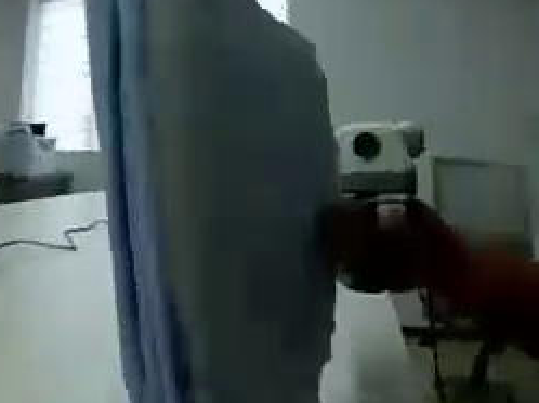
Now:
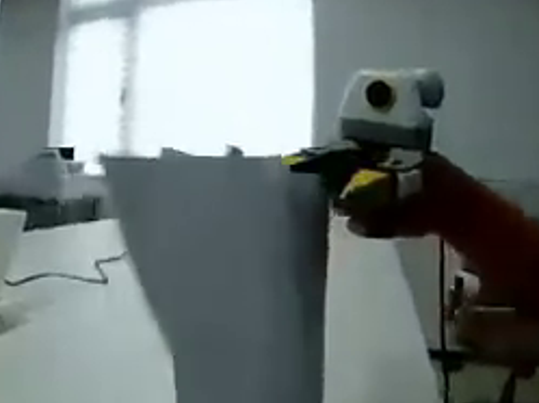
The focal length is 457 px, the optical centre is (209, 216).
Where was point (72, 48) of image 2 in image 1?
[44, 26]
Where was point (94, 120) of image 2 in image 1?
[65, 97]
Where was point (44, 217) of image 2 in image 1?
[15, 193]
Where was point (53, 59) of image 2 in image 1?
[25, 36]
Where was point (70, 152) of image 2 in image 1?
[41, 128]
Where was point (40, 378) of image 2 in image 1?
[6, 337]
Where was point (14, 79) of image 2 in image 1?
out of view
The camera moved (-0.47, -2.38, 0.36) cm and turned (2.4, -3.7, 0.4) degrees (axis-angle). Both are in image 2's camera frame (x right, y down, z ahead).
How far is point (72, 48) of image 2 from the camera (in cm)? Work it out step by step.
In image 1: (44, 26)
Lens distortion: too large to triangulate
Depth ≈ 291.0 cm
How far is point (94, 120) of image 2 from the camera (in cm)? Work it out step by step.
In image 1: (65, 97)
Lens distortion: too large to triangulate
Depth ≈ 288.3 cm
